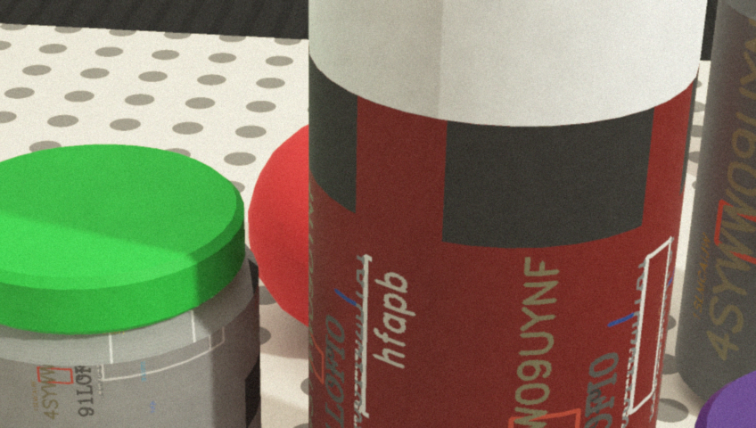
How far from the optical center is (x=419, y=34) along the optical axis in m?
0.32

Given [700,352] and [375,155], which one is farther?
[700,352]

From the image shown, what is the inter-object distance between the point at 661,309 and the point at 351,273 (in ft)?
0.24

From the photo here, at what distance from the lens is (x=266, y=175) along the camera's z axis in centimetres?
52.3

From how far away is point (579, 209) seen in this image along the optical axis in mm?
334

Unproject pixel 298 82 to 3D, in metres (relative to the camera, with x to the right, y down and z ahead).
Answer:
(-0.037, -0.061, 0.744)

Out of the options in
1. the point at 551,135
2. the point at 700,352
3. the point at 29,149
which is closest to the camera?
the point at 551,135

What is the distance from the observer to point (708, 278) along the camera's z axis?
0.49 metres

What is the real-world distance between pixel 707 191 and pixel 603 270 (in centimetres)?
14.8

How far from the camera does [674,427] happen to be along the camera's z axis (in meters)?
0.50

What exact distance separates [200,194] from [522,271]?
0.09 meters

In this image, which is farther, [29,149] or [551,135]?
[29,149]

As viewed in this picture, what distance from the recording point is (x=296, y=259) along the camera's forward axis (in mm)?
506

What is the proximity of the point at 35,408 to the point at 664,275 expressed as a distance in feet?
0.48

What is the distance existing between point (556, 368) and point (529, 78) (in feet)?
0.23

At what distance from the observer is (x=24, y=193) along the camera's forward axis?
39.2 centimetres

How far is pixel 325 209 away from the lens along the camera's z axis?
1.179 ft

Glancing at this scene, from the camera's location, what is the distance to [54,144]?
0.68 metres

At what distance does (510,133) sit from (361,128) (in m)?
0.03

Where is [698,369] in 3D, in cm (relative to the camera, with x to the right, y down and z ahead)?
(10.1, 4.9, 50.3)

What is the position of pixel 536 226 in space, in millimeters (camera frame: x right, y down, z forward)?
(33, 3, 334)

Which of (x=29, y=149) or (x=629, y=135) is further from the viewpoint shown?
(x=29, y=149)

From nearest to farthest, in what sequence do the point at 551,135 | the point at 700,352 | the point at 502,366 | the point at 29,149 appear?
the point at 551,135
the point at 502,366
the point at 700,352
the point at 29,149
